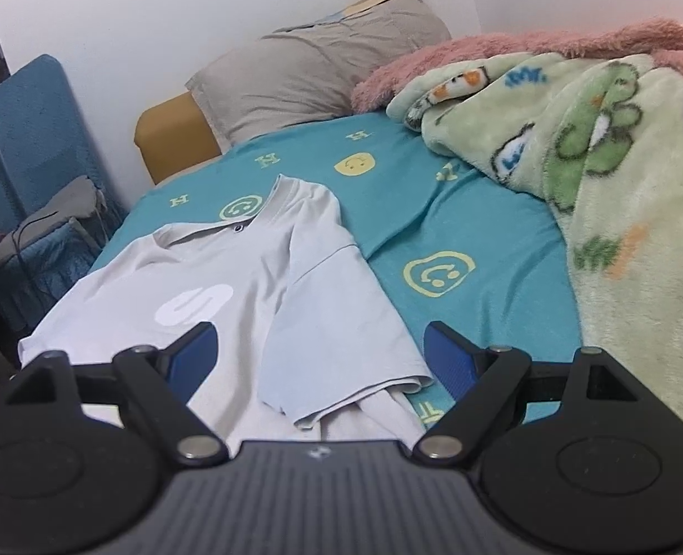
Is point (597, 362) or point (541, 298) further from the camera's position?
point (541, 298)

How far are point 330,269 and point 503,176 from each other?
0.823 ft

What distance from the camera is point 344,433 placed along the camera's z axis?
267 millimetres

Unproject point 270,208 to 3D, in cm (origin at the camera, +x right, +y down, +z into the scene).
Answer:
(-9.8, -9.5, 55.8)

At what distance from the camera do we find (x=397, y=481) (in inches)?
2.09

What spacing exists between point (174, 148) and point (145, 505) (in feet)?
3.763

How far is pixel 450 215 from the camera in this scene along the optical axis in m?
0.491

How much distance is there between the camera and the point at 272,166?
78.6 cm

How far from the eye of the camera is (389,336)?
33.5 centimetres

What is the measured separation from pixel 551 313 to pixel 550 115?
0.239m

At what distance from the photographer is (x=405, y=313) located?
378mm

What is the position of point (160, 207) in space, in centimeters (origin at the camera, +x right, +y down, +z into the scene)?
(-37.7, -14.1, 79.8)

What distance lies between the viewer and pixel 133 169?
3.957ft

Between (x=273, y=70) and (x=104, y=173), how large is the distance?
0.721m

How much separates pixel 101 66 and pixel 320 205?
1028 millimetres

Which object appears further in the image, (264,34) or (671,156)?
(264,34)

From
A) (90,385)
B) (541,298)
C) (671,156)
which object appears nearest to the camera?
(90,385)

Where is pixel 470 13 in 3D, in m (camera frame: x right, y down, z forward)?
(0.414, -0.804, 1.045)

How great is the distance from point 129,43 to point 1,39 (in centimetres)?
56.5

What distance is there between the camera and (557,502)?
4.5 centimetres

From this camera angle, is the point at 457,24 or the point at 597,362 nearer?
the point at 597,362

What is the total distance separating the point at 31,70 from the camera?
0.947 meters

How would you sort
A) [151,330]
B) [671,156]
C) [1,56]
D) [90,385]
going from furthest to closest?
[1,56] → [151,330] → [671,156] → [90,385]
